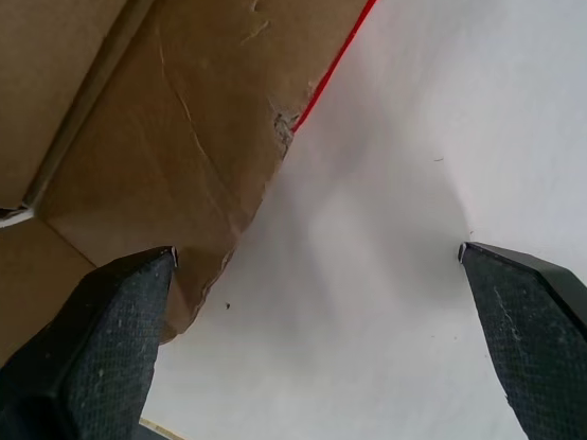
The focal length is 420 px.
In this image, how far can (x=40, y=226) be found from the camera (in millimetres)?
119

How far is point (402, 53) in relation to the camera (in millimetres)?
97

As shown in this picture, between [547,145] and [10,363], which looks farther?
[547,145]

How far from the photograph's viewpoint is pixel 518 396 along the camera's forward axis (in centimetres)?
7.8

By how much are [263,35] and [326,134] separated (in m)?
0.025

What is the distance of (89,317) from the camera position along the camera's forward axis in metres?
0.067

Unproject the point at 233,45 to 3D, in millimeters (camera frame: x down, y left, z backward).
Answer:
(-38, 13, -90)

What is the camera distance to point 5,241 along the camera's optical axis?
0.115 metres

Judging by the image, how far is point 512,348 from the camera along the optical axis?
80mm

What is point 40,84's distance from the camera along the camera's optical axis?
0.104 metres

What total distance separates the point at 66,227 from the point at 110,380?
2.48 inches

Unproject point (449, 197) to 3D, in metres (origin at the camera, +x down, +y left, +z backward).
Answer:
(-0.005, -0.038, -0.101)

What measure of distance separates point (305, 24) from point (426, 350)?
0.269ft

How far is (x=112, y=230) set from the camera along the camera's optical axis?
10.9 centimetres

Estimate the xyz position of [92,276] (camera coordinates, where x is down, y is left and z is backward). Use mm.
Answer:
(11, 38, -79)

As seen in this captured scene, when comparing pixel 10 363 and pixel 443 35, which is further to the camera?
pixel 443 35

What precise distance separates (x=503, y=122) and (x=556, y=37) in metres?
0.022

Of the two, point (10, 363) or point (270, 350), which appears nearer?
point (10, 363)

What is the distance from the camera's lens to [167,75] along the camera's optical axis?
9.9cm

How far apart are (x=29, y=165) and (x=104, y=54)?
0.037m

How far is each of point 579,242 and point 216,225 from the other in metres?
0.085
